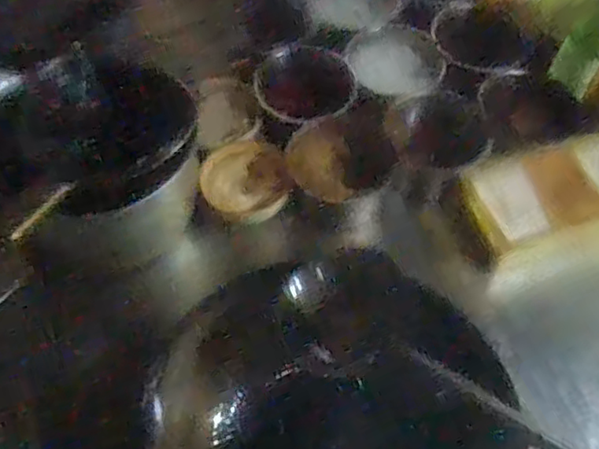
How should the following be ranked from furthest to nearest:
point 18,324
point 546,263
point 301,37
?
point 301,37, point 546,263, point 18,324

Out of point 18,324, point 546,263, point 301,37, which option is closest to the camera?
point 18,324

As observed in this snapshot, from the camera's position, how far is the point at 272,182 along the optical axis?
29.91 inches

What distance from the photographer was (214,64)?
75.8cm

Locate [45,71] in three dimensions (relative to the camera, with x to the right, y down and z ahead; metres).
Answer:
(-0.288, -0.174, 0.709)

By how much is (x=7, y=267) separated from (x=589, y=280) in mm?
629

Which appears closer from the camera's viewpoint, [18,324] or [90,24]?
[18,324]

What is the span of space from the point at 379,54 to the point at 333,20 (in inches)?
2.98

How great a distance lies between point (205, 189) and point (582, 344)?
1.501ft

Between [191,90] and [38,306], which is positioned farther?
[191,90]

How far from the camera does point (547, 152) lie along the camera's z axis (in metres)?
0.743

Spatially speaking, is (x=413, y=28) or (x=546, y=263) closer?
(x=546, y=263)

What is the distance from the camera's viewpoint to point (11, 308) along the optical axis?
2.064ft

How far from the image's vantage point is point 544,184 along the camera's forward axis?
2.407 feet

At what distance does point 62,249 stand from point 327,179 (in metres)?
0.315

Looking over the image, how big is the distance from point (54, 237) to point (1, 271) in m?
0.066

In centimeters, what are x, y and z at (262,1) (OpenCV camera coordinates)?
(-4.5, -27.4, 76.7)

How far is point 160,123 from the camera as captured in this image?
2.468ft

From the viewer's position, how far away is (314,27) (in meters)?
0.801

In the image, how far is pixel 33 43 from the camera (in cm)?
70.1

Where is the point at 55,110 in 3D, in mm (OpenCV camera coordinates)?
(-277, -130, 712)

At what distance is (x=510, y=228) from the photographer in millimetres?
715

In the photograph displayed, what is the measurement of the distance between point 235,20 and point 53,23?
0.208m
